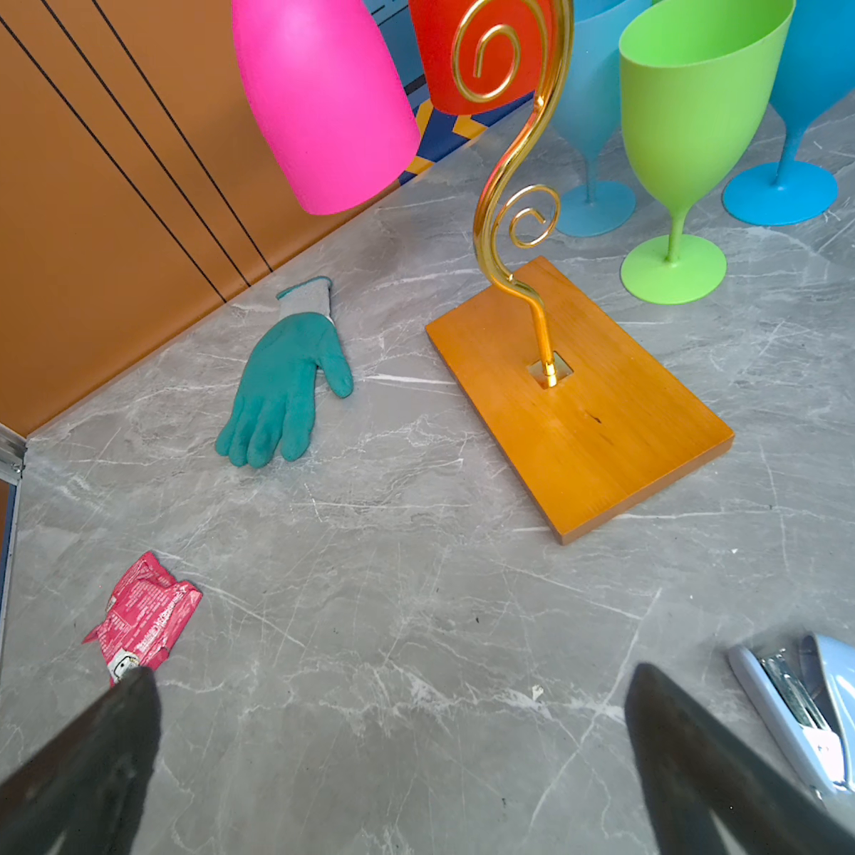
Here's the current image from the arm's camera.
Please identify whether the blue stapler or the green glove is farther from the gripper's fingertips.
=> green glove
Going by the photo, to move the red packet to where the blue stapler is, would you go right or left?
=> right
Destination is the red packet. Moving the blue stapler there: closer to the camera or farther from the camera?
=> farther
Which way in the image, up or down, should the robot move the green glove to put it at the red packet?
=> down
